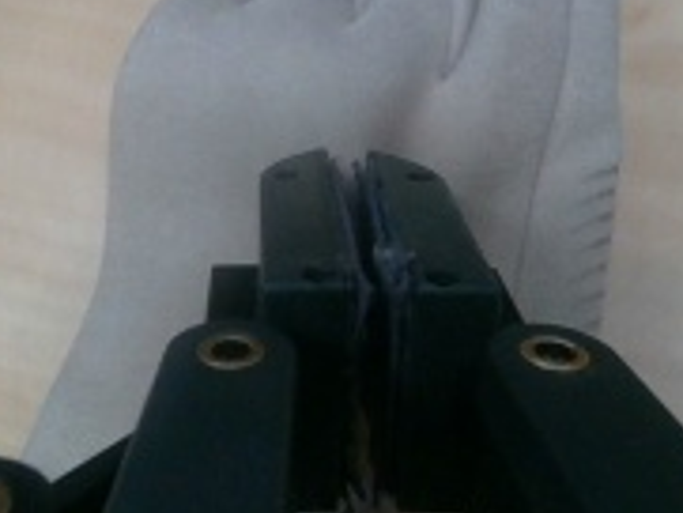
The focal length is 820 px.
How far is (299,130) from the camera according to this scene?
0.480ft

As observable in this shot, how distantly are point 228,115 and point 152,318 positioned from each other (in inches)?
1.69

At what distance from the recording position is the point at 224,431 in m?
0.064

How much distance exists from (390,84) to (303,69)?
16mm

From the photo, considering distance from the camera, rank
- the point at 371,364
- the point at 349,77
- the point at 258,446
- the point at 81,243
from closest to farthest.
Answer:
1. the point at 258,446
2. the point at 371,364
3. the point at 349,77
4. the point at 81,243

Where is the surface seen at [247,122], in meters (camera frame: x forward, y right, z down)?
(0.150, -0.018, -0.025)

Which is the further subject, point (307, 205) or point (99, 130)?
point (99, 130)

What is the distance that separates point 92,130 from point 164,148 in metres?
0.074

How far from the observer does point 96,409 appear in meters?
0.161

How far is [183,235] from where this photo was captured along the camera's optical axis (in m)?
0.157

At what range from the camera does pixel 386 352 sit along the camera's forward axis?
3.31 inches

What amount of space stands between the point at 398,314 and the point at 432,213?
17 mm

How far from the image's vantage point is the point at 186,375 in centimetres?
7.0

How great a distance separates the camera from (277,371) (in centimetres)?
7.1

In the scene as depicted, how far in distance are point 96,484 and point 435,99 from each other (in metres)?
0.100

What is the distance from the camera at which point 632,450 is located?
6.4cm

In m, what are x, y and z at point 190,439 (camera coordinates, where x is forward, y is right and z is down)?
(0.063, -0.012, 0.014)

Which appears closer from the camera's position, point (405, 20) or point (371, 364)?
point (371, 364)

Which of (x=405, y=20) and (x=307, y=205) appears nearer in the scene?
(x=307, y=205)

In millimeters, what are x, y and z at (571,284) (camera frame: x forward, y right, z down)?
(139, 37, 4)

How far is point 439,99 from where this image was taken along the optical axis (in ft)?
0.477

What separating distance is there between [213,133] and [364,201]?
0.187ft

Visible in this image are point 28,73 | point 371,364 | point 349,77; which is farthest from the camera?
point 28,73
